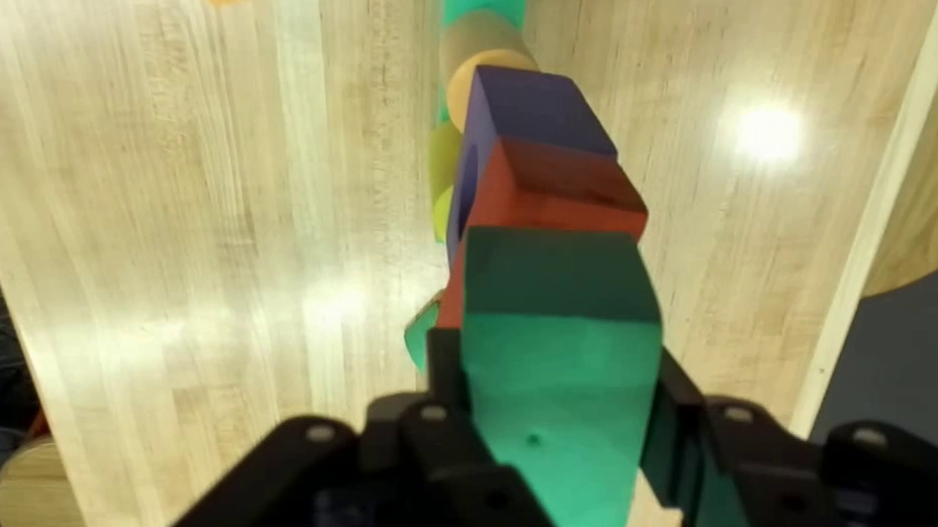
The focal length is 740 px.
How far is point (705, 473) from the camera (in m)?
0.127
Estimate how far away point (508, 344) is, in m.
0.142
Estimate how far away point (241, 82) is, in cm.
43.6
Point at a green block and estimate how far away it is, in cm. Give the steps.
Location: (560, 329)
Edges: (468, 384), (653, 393)
Apparent size = √((653 − 468)² + (393 − 384)²) = 185 px
Actual size ≈ 3.6 cm
Depth = focal length × actual size / apparent size = 740 × 3.6 / 185 = 14.4 cm
